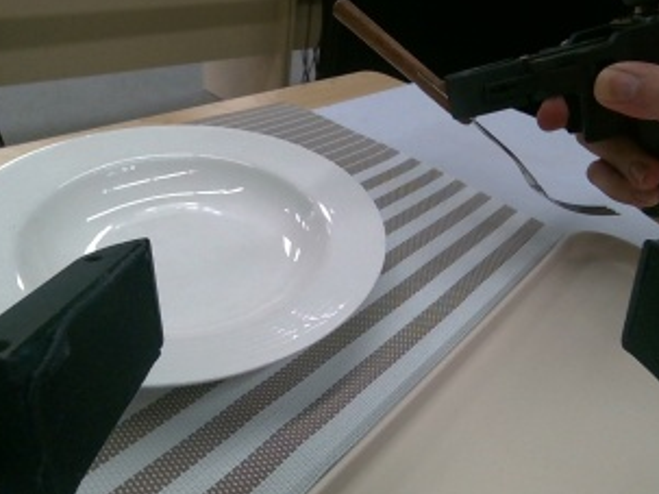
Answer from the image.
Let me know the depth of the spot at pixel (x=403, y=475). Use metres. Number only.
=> 0.182
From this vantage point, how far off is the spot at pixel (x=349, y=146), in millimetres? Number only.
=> 417
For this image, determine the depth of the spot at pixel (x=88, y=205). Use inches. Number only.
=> 10.7
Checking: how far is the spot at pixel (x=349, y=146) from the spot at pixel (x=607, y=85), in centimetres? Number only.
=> 23.0
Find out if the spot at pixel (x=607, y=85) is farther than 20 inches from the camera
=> no
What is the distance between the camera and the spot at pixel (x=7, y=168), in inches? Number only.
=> 10.1
